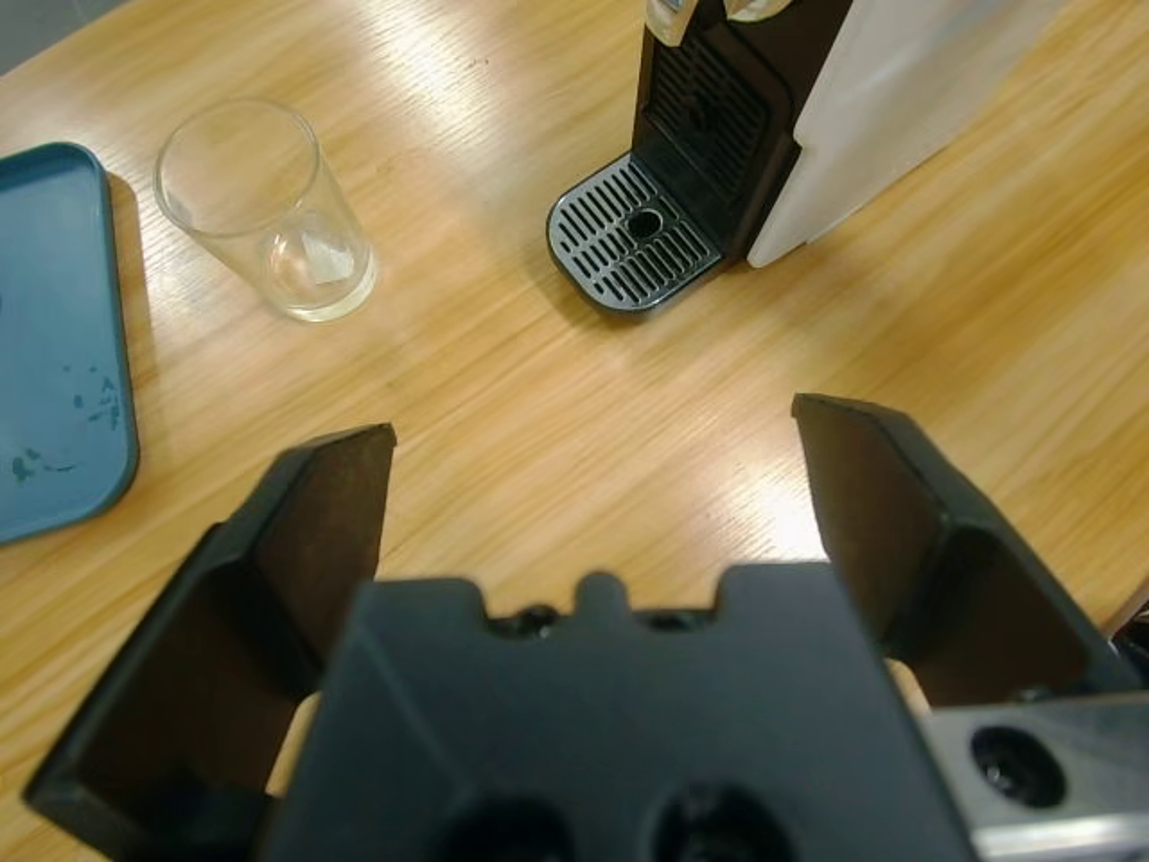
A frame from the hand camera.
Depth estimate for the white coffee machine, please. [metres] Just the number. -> 0.198
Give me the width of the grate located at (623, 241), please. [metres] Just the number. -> 0.082
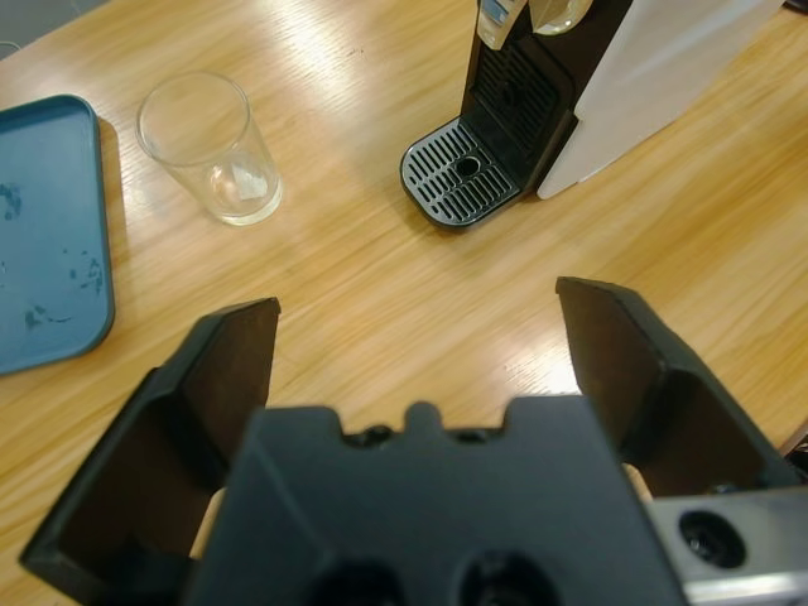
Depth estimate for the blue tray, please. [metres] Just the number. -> 0.288
